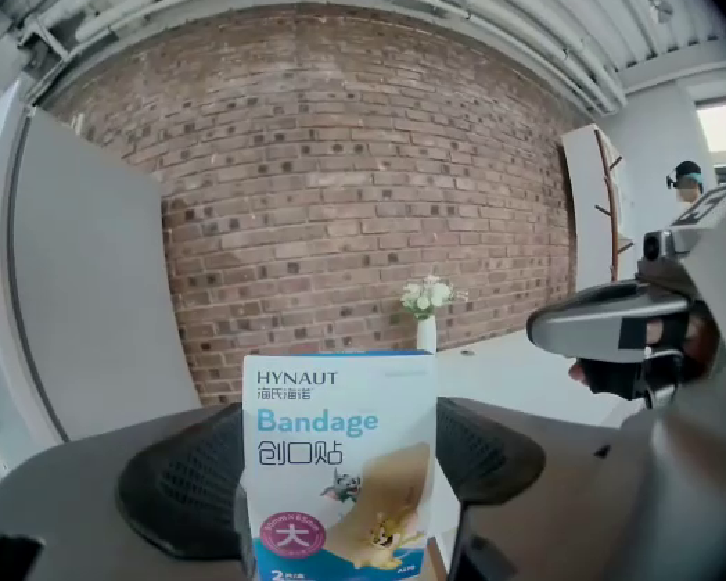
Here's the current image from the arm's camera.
- Need depth of the surface at (x=216, y=314) from the camera. Measure in mm. A rough figure will do. Answer in a sentence.
- The camera is 634 millimeters from the surface at (x=216, y=314).
- Which sits closer to the camera, the surface at (x=401, y=377) or the surface at (x=327, y=136), in this frame? Answer in a sentence.
- The surface at (x=401, y=377) is closer.
- Between the surface at (x=388, y=233) and the surface at (x=456, y=459), which is further from where the shot was taken? Answer in a sentence.
- That's the surface at (x=388, y=233).
- Range to the surface at (x=338, y=458) (mm)? A rough figure will do. Tell me briefly.
- Roughly 67 millimeters.
- Camera-to-surface at (x=295, y=248) range (mm)? A rough figure will do. Answer in a sentence.
- Its depth is about 683 millimeters.
- What's the length of the vector from the surface at (x=456, y=459) to the surface at (x=401, y=377) (mm)? A rough figure will do. Tell me briefly.
- Approximately 40 millimeters.
